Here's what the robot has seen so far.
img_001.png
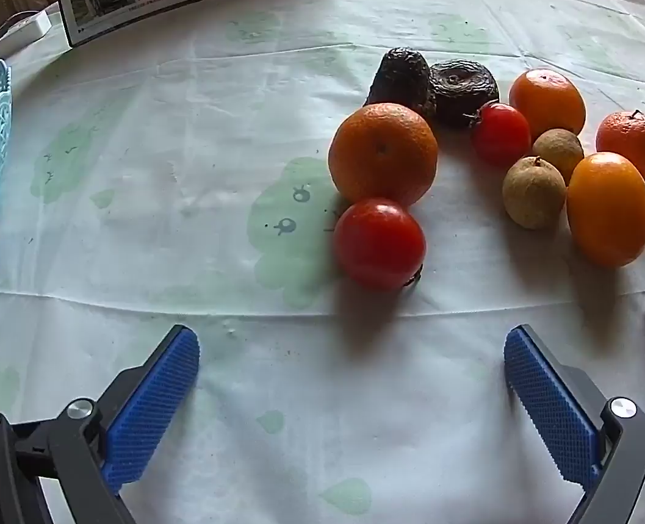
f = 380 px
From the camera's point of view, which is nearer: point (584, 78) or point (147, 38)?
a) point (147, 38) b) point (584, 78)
b) point (584, 78)
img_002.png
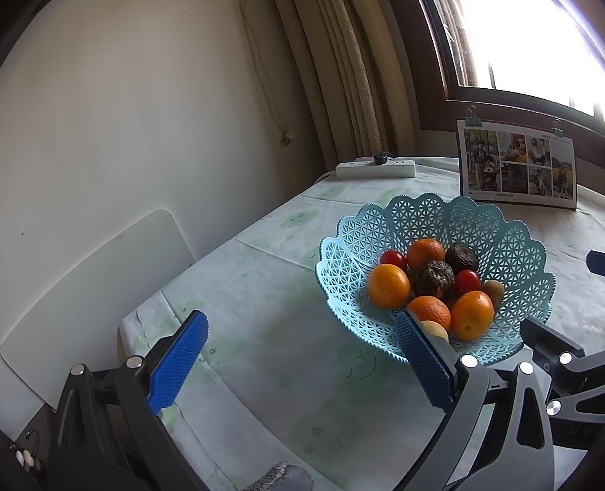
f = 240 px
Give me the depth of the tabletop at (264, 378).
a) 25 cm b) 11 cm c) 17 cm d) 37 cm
c) 17 cm
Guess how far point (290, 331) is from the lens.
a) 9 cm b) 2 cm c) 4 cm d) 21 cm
d) 21 cm
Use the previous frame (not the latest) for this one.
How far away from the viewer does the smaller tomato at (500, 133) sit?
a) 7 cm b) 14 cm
b) 14 cm
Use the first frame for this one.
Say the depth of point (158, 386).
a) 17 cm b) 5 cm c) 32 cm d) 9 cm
d) 9 cm
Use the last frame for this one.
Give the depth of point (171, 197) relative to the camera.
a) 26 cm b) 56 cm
b) 56 cm
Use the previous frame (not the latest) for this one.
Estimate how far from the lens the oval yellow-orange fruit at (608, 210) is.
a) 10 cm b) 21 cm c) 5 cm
a) 10 cm
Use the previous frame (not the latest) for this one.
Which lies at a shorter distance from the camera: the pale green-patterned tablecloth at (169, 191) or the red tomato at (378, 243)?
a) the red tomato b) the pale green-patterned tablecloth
a) the red tomato
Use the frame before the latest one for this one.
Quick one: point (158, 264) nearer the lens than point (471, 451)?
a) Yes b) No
b) No
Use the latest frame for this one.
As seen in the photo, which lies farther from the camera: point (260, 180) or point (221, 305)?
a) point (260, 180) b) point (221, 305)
a) point (260, 180)
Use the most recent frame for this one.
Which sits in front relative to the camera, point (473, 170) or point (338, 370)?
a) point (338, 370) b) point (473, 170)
a) point (338, 370)
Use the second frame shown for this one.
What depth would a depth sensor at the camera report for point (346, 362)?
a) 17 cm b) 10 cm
a) 17 cm
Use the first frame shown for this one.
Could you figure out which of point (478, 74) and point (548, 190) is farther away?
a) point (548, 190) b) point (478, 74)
b) point (478, 74)
